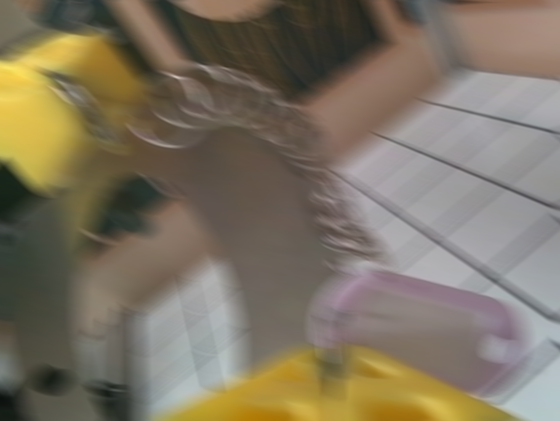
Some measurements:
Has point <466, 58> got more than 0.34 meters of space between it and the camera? Yes.
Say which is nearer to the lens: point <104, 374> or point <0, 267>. Looks like point <0, 267>.
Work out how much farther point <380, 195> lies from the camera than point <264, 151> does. About 0.509 meters.
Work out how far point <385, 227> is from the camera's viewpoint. The camera is 0.607 meters from point <385, 227>.
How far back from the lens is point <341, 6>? Looks like 0.795 meters.
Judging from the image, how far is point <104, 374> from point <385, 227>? Just about 0.451 meters.
